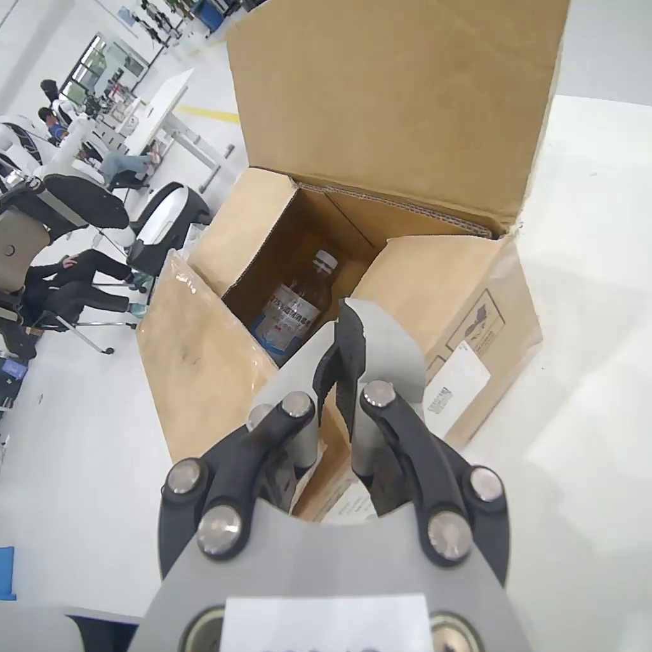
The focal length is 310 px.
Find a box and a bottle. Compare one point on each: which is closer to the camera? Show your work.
Box: at (393, 131), depth ≈ 15.9 cm
Bottle: at (294, 306), depth ≈ 36.4 cm
Comparison: 15.9 < 36.4
Closer: box
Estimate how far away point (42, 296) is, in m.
1.843
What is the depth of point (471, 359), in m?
0.179
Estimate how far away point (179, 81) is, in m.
1.657
